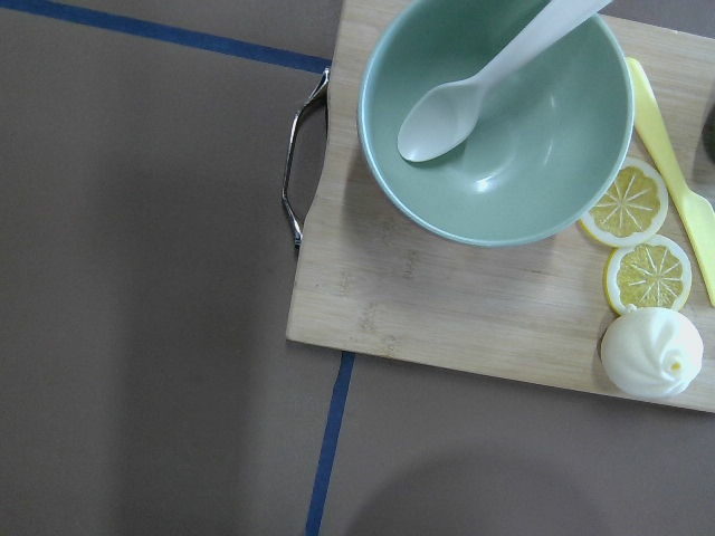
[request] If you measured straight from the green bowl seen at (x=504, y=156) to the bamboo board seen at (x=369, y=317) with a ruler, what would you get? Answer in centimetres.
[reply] 13.0 centimetres
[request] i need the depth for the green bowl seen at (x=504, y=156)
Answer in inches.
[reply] 12.2 inches
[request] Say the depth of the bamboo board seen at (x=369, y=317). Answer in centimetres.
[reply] 33.4 centimetres
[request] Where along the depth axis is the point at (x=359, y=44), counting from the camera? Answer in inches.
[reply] 12.5 inches
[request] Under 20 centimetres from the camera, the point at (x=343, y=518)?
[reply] no
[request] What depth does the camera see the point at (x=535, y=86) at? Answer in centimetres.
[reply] 29.2 centimetres
